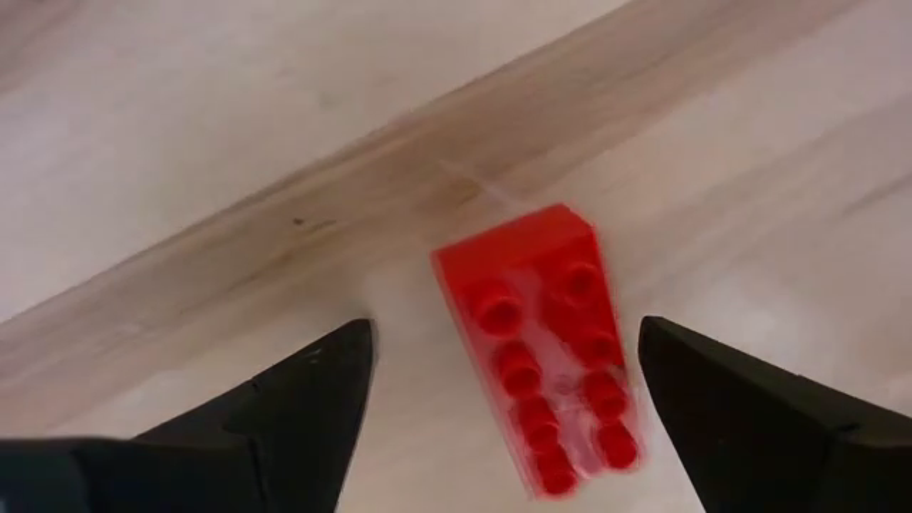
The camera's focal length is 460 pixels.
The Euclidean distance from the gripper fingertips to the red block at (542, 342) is 0.016 m.
